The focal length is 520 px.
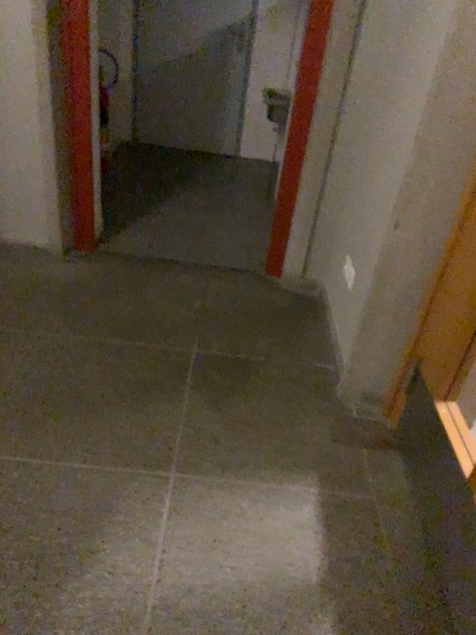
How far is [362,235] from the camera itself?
7.45 ft

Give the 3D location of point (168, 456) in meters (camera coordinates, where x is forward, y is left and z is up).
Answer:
(1.77, 0.23, -0.49)

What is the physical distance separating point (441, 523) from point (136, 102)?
4.26 m

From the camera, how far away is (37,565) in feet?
4.59

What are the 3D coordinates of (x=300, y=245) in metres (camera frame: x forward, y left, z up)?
(2.77, -0.33, 0.34)

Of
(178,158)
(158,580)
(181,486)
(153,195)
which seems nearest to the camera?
(158,580)

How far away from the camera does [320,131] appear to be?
8.07 ft

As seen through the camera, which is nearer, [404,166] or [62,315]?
[404,166]

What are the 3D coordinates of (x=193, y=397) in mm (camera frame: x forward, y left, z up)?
(2033, 169, -334)

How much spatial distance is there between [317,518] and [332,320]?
1.07 metres

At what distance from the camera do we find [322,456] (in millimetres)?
1863

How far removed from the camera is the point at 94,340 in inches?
89.3

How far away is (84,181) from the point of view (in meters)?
2.73

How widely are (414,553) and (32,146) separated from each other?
7.69 feet

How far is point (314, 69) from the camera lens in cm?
239

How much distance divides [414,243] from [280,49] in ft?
10.9

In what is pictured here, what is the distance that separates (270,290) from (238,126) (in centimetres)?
247

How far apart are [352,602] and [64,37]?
2.47 metres

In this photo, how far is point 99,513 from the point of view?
155 cm

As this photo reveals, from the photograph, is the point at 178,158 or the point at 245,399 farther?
the point at 178,158

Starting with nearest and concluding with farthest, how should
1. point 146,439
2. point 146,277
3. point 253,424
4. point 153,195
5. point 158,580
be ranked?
point 158,580
point 146,439
point 253,424
point 146,277
point 153,195

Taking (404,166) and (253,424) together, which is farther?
(253,424)

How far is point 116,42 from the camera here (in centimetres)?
406
